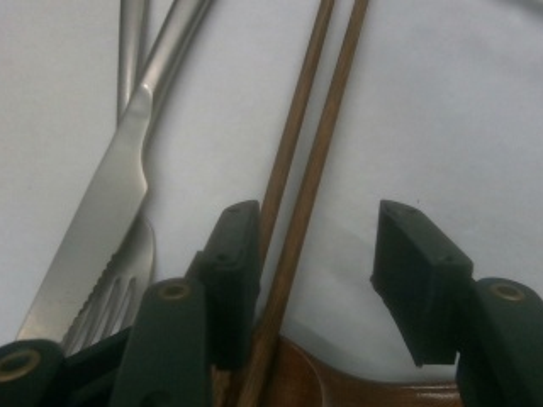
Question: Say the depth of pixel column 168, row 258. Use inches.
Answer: Roughly 5.5 inches.

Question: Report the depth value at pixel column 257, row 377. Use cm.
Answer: 9.7 centimetres, roughly.

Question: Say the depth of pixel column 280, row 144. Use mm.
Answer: 137 millimetres, roughly.

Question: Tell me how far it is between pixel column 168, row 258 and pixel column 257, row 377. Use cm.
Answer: It's about 6.0 centimetres.

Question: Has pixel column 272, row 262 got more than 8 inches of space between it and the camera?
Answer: No

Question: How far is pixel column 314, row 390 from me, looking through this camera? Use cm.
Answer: Pixel column 314, row 390 sits about 9.3 centimetres away.

